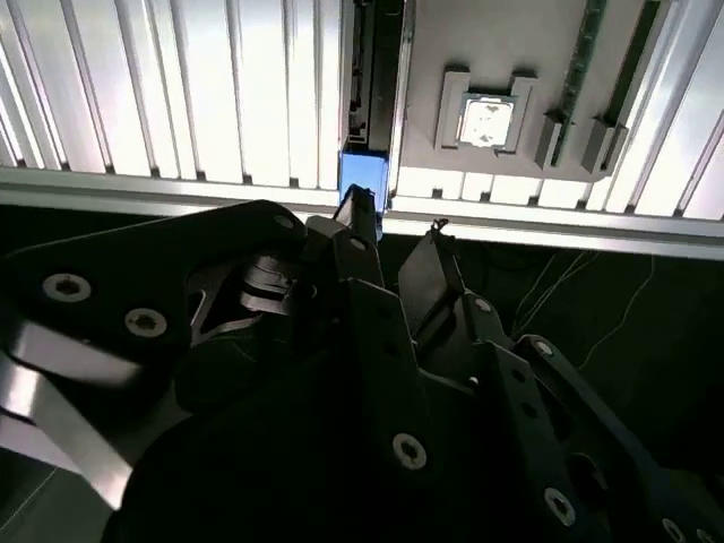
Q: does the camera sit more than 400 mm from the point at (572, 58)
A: no
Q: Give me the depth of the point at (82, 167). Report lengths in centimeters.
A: 37.6 cm
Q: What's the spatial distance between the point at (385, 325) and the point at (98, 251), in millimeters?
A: 53 mm
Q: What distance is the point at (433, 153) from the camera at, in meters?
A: 0.340 m
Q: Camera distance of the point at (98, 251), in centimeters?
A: 7.6 cm
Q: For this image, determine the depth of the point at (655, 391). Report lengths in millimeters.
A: 1572 mm
